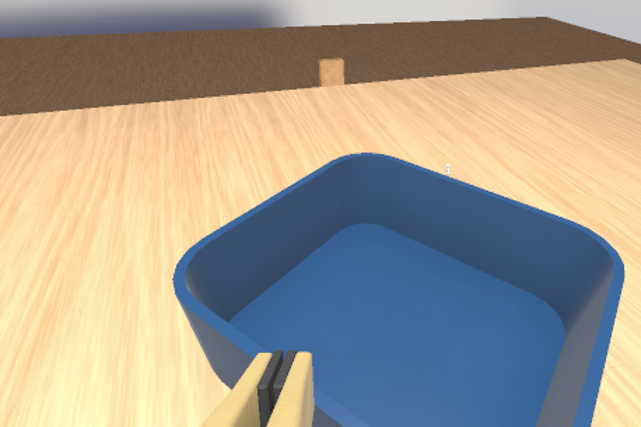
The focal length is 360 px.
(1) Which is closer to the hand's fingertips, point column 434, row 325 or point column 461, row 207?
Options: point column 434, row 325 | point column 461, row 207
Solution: point column 434, row 325
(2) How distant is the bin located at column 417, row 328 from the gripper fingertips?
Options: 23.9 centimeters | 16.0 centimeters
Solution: 16.0 centimeters
